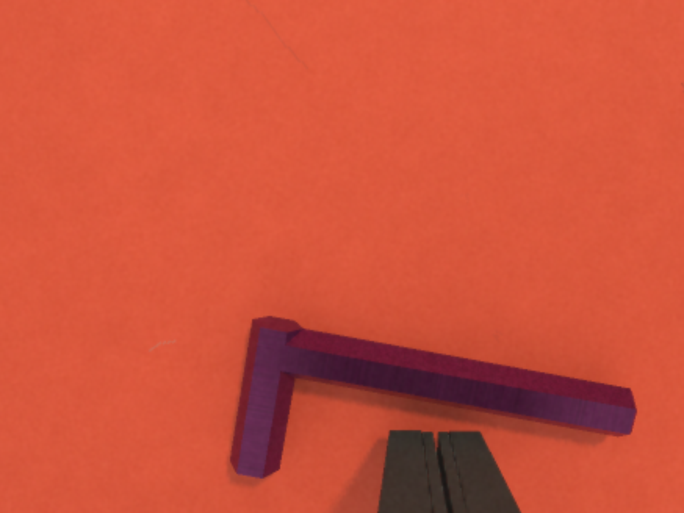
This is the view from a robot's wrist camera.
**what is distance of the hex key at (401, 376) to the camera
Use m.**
0.106 m.

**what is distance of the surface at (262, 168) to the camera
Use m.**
0.111 m.

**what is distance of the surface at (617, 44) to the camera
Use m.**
0.103 m.

